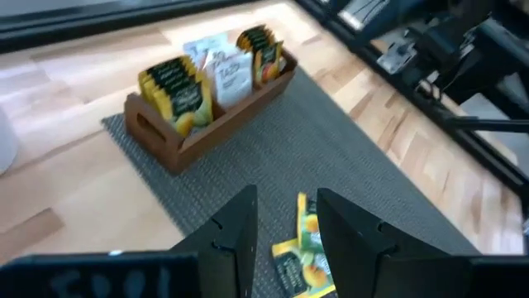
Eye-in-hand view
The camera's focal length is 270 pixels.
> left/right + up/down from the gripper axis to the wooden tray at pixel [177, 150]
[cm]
left by 9.9 cm, down by 3.3 cm
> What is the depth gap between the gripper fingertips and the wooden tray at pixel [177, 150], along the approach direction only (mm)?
150 mm
